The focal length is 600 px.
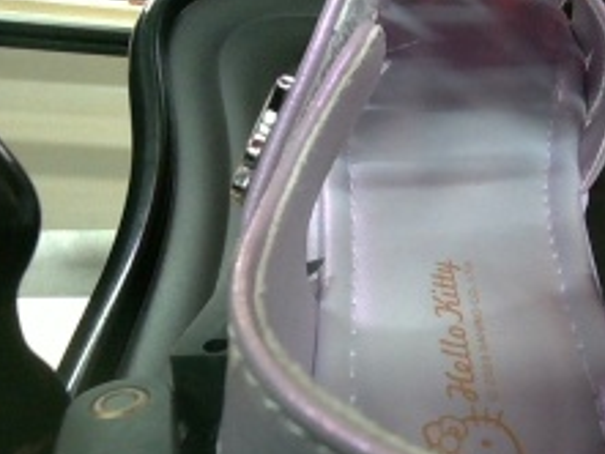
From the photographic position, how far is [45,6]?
4.246 ft

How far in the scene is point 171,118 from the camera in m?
0.221

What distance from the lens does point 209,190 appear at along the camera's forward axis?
0.203 m

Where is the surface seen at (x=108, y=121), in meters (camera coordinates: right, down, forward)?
(-0.393, -0.216, 1.326)

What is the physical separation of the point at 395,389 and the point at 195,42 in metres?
0.198

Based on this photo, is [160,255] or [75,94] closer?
[160,255]

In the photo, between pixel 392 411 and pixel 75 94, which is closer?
pixel 392 411

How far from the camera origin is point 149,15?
24.9 cm

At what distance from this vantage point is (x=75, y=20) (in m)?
1.250

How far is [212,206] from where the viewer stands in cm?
19.9

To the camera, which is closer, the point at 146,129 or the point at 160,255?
the point at 160,255

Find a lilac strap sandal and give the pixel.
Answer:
(469,335)

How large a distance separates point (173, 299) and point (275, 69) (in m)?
0.114

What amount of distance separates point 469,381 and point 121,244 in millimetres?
119

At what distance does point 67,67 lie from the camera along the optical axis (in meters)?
1.283

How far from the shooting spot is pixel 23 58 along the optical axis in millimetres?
1295

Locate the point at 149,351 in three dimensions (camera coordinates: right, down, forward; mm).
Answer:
(-39, 33, 162)

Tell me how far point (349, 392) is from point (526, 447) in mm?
27
